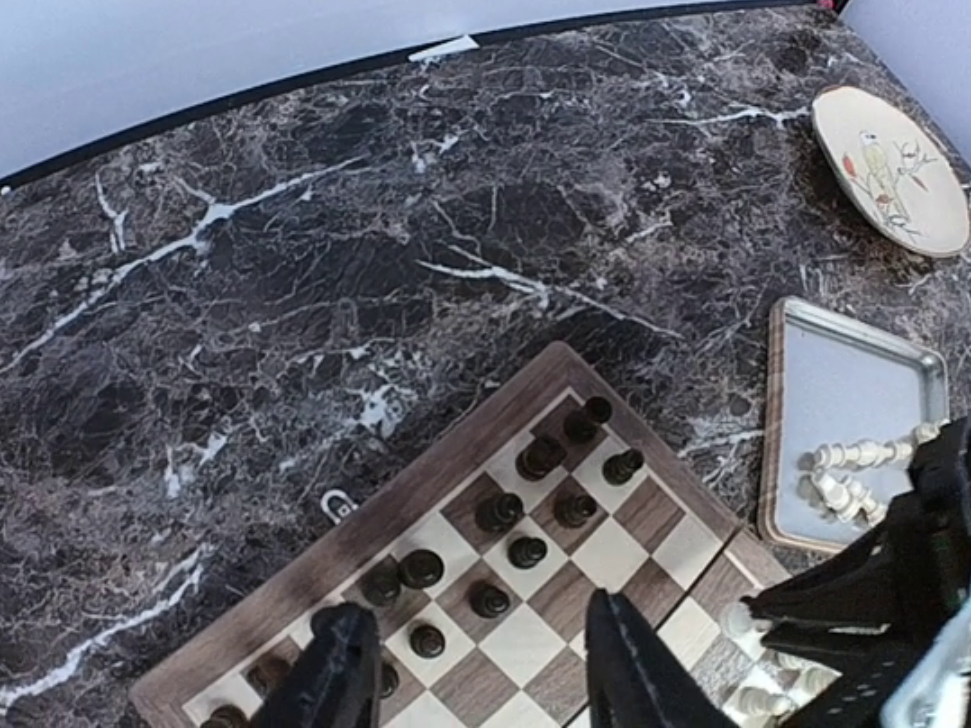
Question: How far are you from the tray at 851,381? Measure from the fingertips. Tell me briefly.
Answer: My estimate: 15.5 inches.

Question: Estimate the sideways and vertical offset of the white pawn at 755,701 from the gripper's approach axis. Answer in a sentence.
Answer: Go 5.6 inches to the right and 7.9 inches down.

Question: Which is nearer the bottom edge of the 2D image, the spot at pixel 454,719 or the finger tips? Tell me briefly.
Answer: The spot at pixel 454,719 is closer to the bottom edge than the finger tips.

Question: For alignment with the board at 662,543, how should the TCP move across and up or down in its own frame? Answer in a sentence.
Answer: Aligning the claw with the board at 662,543 in the tool frame takes 3.7 inches to the right and 5.6 inches down.

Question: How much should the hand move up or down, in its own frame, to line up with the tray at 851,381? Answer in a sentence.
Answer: The up/down move of the end effector in its own frame that lines it up with the tray at 851,381 is 4.8 inches down.

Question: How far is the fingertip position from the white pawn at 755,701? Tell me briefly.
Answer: approx 10.2 inches

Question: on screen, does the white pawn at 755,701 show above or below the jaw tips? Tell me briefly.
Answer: The white pawn at 755,701 appears below the jaw tips in the picture.

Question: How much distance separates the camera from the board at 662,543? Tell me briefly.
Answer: Roughly 11.3 inches.

